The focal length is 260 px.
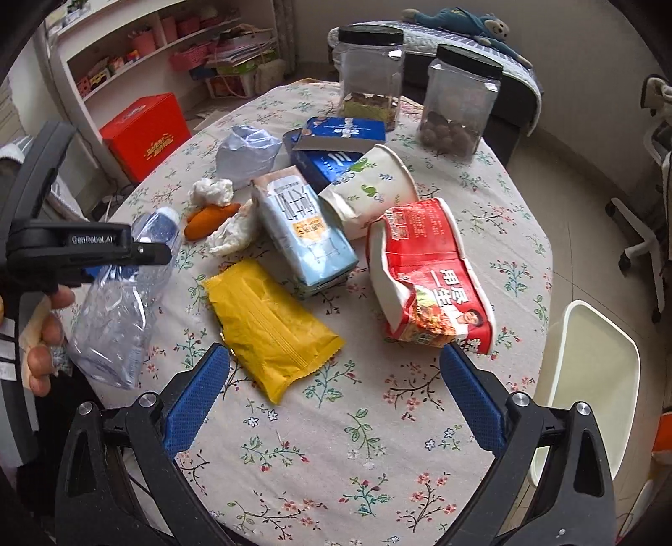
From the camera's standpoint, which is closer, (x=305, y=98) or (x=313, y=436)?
(x=313, y=436)

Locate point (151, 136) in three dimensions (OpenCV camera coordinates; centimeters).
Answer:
(-57.7, -43.1, 57.1)

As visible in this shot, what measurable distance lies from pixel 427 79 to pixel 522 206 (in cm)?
39.9

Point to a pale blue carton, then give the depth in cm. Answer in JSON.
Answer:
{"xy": [303, 234], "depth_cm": 21.0}

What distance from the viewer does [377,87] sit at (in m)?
0.287

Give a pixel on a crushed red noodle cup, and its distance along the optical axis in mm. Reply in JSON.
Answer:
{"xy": [428, 273], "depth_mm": 196}

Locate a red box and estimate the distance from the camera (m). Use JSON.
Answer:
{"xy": [147, 134], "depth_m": 0.550}

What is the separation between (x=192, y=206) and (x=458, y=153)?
0.370 m

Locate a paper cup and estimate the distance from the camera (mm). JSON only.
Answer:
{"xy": [370, 189], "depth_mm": 218}

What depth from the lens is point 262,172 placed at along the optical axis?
0.947 feet

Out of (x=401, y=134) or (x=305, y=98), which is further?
(x=305, y=98)

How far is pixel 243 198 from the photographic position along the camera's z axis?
293 millimetres

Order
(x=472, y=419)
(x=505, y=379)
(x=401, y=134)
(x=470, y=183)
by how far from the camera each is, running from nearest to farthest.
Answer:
1. (x=472, y=419)
2. (x=505, y=379)
3. (x=470, y=183)
4. (x=401, y=134)

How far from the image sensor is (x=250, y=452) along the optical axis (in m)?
0.165

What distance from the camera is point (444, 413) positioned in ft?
0.577

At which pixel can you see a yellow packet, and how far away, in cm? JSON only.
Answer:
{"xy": [269, 328], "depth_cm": 20.0}

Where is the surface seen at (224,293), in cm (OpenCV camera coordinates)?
(-9.9, 1.7, 21.4)

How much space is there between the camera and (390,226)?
7.32 inches

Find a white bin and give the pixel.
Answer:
[588, 378]

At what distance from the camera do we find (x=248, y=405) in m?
0.184

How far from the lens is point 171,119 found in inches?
23.55

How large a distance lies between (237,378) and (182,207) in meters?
0.237

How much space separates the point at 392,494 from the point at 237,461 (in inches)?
5.00
